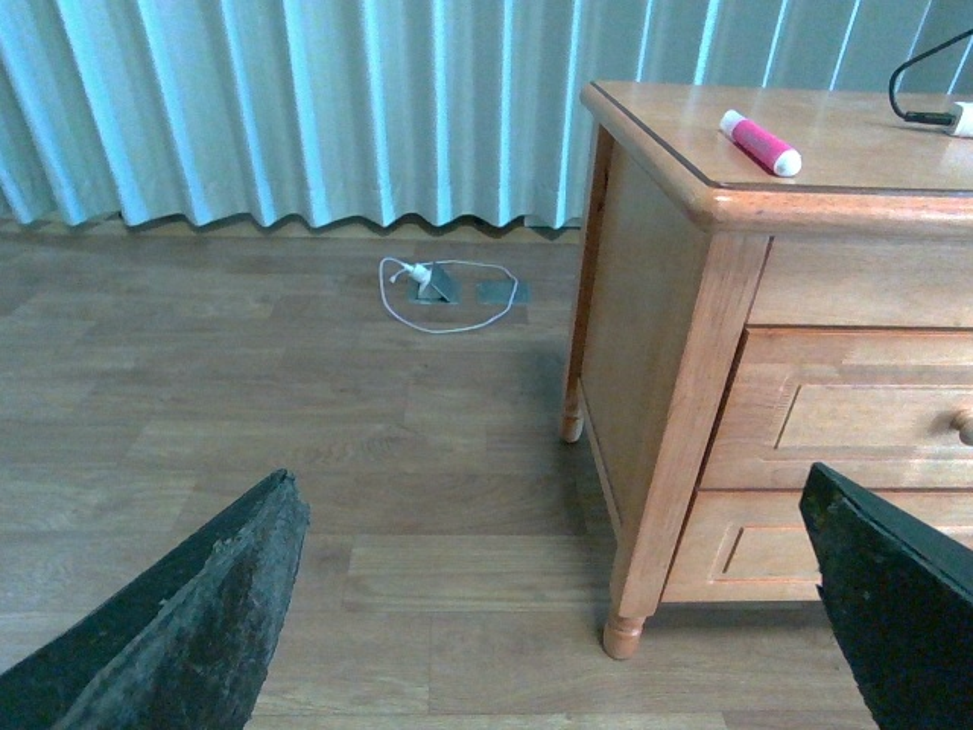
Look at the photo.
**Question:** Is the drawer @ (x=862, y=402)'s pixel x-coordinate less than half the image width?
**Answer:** no

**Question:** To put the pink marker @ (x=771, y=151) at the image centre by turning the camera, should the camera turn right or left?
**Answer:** right

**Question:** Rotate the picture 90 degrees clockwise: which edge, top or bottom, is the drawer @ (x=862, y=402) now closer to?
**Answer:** bottom

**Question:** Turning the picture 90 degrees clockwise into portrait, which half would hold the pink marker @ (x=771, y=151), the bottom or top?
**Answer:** bottom

